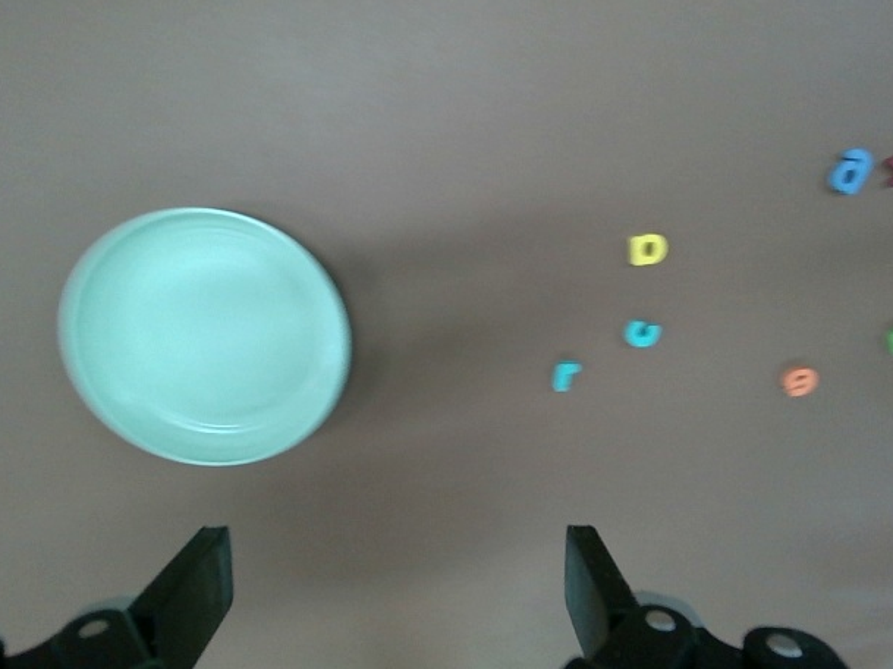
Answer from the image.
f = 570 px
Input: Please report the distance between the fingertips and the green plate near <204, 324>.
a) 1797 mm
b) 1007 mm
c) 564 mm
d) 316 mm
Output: d) 316 mm
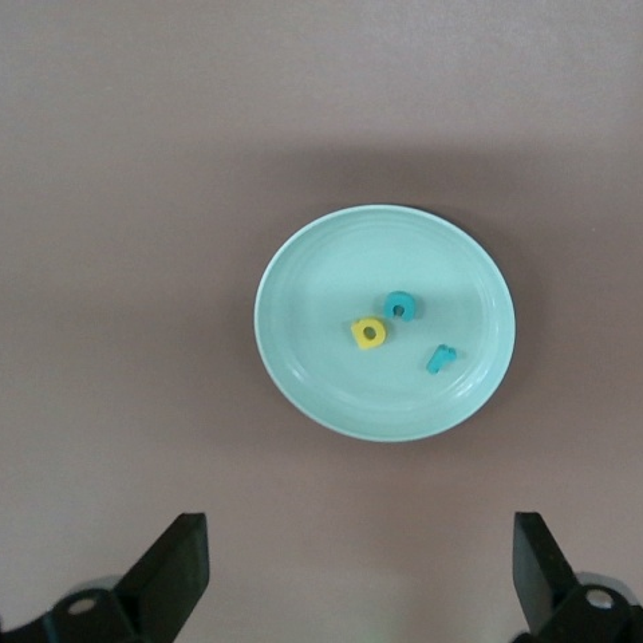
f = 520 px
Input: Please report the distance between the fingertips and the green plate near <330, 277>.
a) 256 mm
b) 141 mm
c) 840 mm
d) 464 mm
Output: a) 256 mm
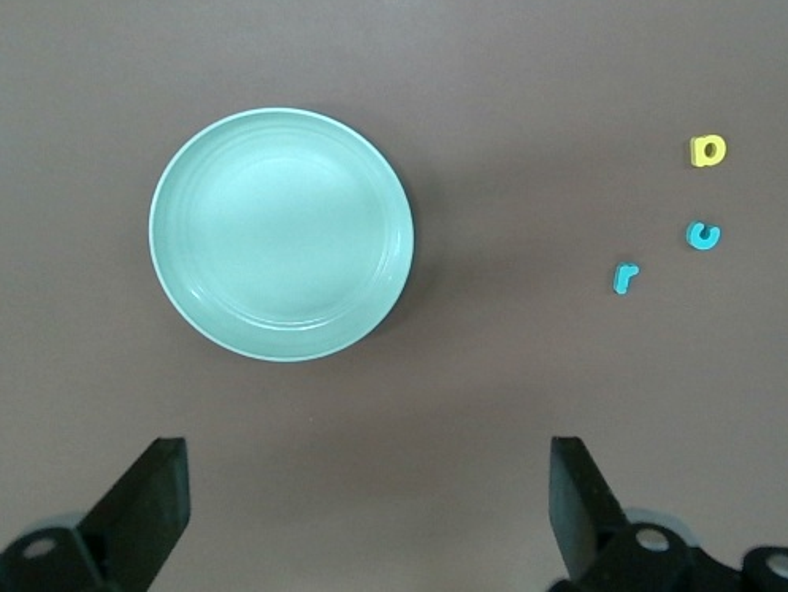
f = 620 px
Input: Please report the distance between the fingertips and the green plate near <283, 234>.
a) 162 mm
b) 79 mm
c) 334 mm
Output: c) 334 mm
